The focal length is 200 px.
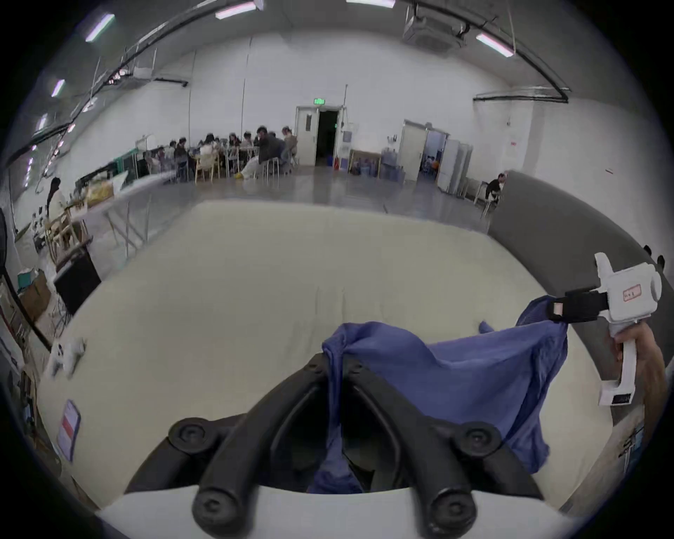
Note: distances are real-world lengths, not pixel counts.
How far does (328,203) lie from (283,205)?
1957 millimetres

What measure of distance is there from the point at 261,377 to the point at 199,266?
44.1 centimetres

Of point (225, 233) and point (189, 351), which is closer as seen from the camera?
point (189, 351)

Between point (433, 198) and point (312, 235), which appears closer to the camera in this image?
point (312, 235)

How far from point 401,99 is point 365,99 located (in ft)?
3.871

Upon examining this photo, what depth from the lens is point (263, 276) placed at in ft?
1.813

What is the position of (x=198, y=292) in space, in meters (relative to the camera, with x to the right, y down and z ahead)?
(-0.381, 0.062, 0.463)

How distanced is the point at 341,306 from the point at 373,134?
693.1cm

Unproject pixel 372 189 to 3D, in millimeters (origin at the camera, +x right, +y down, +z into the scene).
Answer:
(815, -1842, 4265)

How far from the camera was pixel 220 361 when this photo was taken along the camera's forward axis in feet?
1.072

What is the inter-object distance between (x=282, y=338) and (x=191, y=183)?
5.575 meters

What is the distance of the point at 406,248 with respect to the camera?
78.5 cm

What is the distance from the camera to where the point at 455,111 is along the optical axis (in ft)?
15.321

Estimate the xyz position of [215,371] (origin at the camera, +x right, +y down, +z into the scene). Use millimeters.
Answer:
(-233, 195, 306)

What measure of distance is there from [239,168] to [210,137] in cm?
117.0

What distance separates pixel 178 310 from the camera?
401 millimetres

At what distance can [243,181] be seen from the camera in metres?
3.916

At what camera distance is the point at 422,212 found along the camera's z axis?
329.1 centimetres

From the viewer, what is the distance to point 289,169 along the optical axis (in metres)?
4.876

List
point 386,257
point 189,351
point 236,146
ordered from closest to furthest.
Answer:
1. point 189,351
2. point 386,257
3. point 236,146

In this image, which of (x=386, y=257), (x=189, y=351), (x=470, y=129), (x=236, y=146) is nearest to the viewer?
(x=189, y=351)

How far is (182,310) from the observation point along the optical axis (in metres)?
0.406

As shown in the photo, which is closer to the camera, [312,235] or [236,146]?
[312,235]
